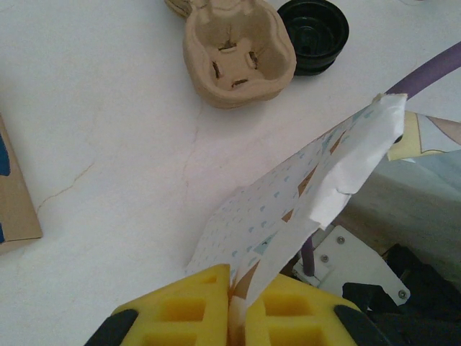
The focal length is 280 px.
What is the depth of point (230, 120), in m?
0.35
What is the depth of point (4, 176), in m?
0.27
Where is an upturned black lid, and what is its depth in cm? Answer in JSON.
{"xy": [313, 33], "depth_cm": 35.0}
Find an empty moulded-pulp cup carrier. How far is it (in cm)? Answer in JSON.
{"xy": [238, 50], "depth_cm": 32.6}
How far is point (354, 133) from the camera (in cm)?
8.2
